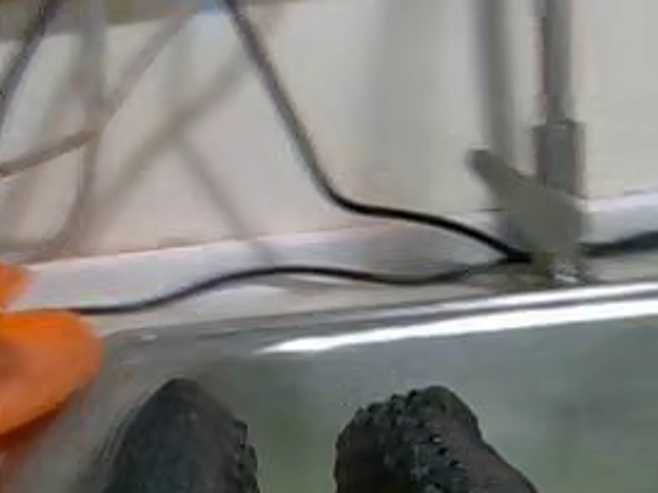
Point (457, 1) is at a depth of 59.1 cm.
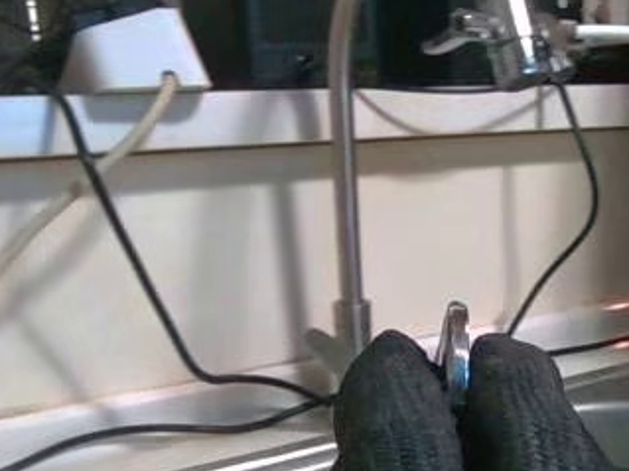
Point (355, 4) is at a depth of 52.0 cm.
